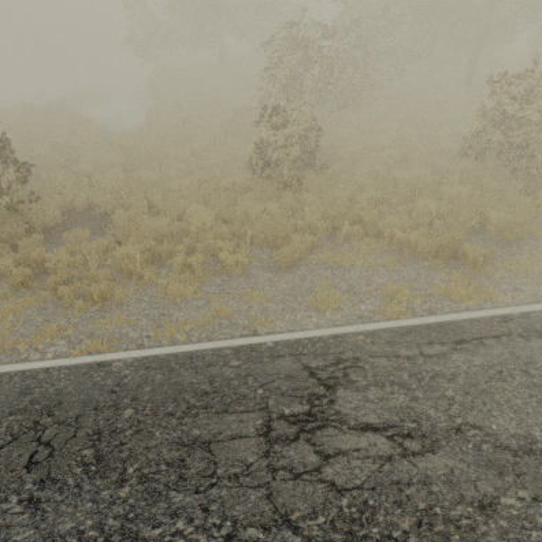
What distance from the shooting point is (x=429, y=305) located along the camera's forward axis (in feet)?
23.6

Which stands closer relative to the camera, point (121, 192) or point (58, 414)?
point (58, 414)

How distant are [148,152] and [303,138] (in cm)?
519

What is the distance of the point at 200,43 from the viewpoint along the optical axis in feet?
93.3

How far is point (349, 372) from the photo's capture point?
5590 mm

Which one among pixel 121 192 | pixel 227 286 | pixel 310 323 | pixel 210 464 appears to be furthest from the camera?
pixel 121 192

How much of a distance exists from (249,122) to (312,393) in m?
14.0

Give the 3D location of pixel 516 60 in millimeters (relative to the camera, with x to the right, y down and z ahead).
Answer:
(12183, -10340, 25504)

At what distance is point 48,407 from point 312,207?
6.92 m

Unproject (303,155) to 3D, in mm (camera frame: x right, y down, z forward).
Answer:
(745, -2888, 11972)

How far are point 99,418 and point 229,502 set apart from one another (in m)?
1.97

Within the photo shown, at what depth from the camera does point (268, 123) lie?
465 inches

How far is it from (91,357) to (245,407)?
2481mm

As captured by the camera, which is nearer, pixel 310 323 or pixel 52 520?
pixel 52 520

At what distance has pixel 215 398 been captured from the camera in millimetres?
5166

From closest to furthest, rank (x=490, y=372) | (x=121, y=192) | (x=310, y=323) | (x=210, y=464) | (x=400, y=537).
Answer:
1. (x=400, y=537)
2. (x=210, y=464)
3. (x=490, y=372)
4. (x=310, y=323)
5. (x=121, y=192)

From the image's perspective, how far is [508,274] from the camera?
8.04 m

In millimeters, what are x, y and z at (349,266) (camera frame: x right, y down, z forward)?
(1396, -34, 8347)

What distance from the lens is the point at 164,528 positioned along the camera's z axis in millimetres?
3666

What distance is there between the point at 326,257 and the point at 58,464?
19.4 feet

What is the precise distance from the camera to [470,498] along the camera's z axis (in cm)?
403

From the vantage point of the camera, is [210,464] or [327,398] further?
[327,398]

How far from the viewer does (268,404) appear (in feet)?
16.7
